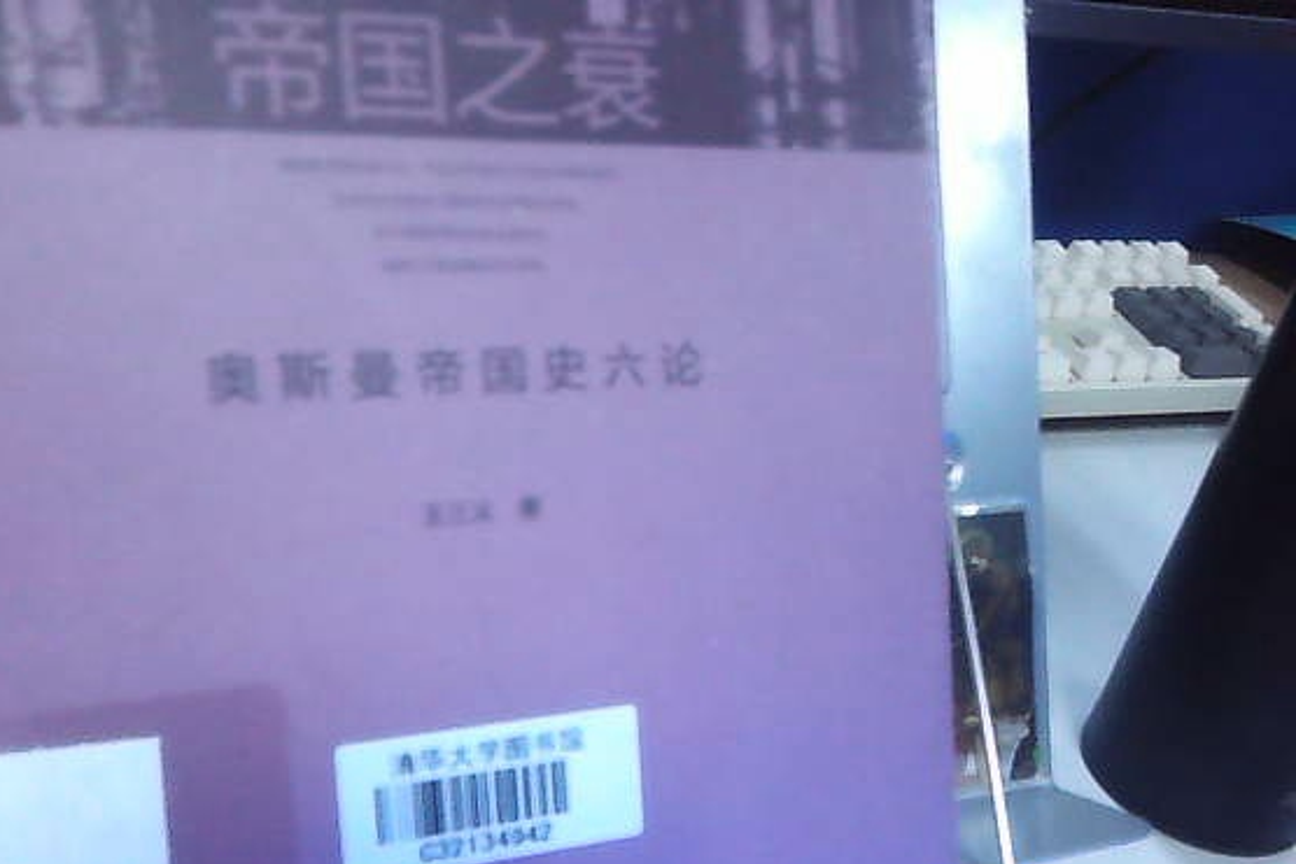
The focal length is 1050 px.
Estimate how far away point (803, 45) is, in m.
0.144
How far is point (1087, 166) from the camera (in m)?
0.688
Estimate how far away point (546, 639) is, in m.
0.142
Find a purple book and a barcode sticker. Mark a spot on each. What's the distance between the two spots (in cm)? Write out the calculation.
Purple book: at (397, 408), depth ≈ 13.2 cm
Barcode sticker: at (439, 802), depth ≈ 13.9 cm
Offset across the image ≈ 5.1 cm
Depth offset = 13.9 - 13.2 = 0.7 cm
Straight-line distance = √(offset across the image² + depth offset²) = √(5.1² + 0.7²) = 5.1 cm
